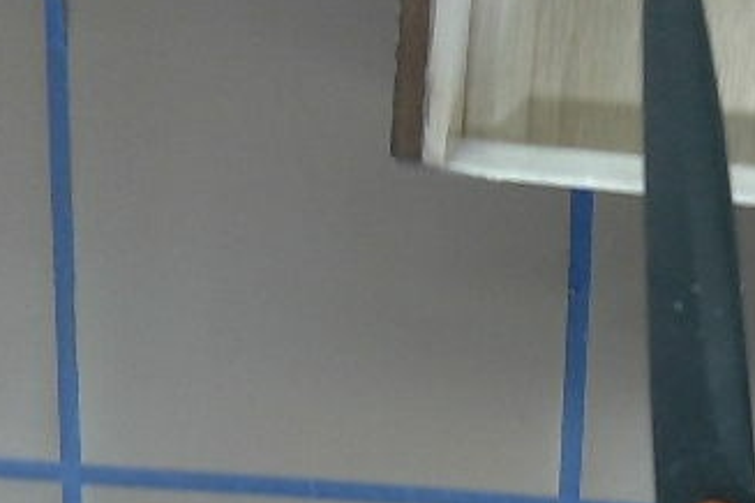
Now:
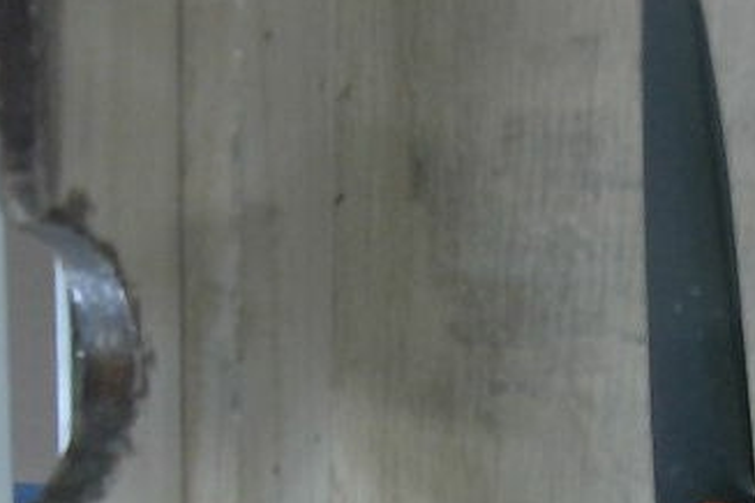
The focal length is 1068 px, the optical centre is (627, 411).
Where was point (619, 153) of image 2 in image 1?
out of view
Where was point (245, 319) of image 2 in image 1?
out of view
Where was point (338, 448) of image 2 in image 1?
out of view
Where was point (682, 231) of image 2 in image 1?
moved
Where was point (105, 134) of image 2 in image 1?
out of view
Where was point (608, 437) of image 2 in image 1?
out of view
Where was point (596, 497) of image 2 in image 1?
out of view
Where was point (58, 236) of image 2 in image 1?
out of view
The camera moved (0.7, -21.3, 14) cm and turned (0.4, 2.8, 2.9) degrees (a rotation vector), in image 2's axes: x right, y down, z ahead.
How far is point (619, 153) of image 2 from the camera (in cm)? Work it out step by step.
In image 1: out of view, so can't triangulate
Depth by eye ≈ 19.0 cm
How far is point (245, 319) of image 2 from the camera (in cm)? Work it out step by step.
In image 1: out of view, so can't triangulate
Depth by eye ≈ 16.9 cm
